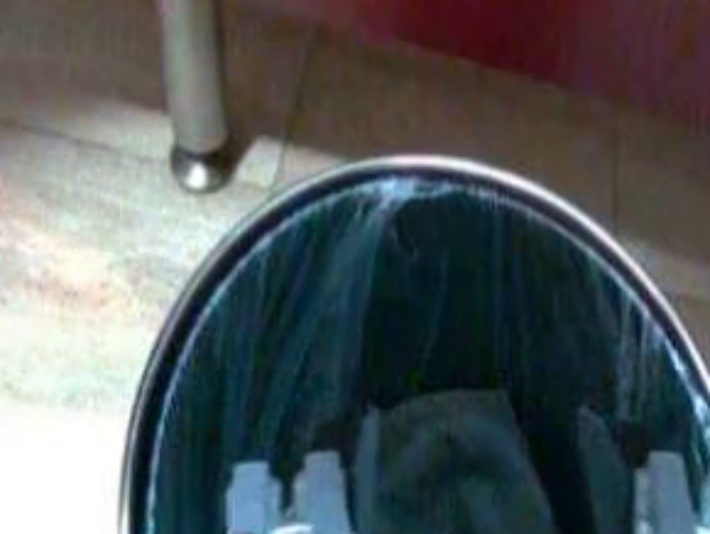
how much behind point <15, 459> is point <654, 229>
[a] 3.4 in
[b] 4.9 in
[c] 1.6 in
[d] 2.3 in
b
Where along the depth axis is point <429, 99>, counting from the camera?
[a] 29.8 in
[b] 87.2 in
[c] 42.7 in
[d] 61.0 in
a
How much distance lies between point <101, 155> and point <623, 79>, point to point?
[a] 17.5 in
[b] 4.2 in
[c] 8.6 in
a
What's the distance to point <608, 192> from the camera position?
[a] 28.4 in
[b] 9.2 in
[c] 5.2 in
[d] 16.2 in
a
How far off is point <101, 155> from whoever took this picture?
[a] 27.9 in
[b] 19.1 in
a
